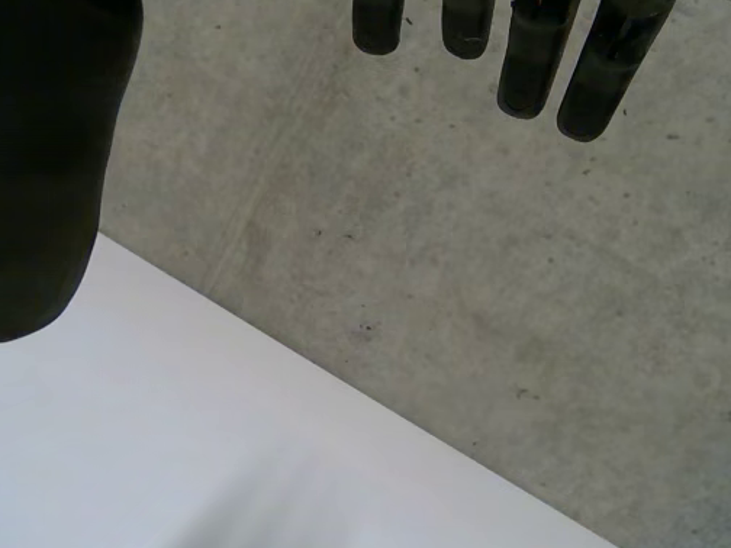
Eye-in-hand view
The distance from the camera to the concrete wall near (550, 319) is 68.1 centimetres.
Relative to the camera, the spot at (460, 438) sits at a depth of 72.5 centimetres.
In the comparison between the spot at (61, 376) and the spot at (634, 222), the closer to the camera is the spot at (61, 376).
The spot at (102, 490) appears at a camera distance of 38.2 centimetres.
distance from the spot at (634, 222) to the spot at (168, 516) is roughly 55.3 centimetres
